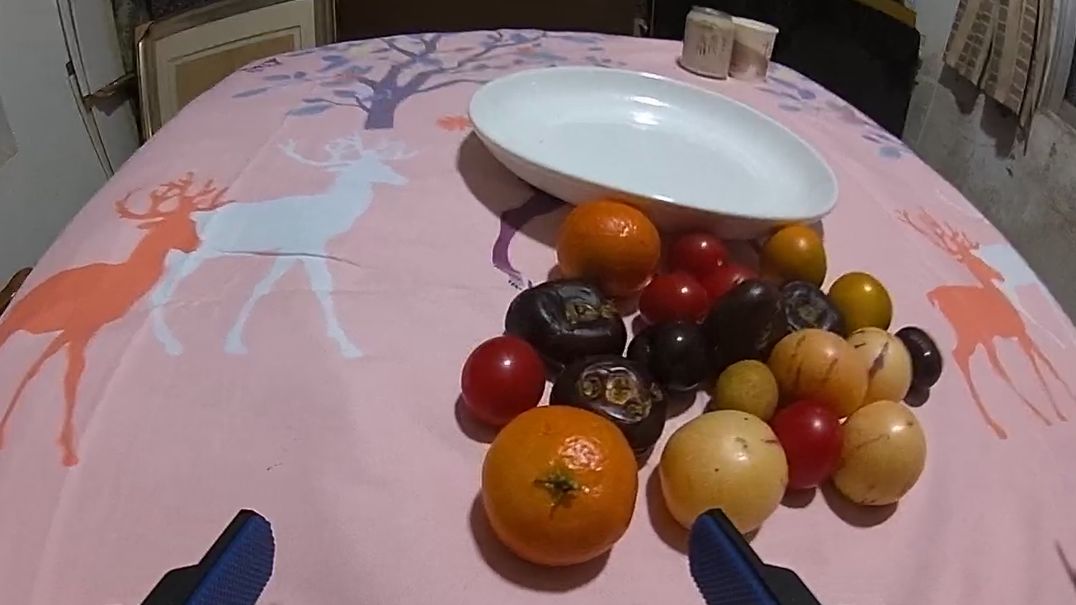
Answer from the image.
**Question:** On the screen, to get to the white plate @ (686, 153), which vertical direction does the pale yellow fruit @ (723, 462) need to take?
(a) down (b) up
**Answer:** (b)

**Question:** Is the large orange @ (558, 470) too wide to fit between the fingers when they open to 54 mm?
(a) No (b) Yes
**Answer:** (a)

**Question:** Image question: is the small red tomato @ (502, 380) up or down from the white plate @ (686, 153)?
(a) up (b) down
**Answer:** (b)

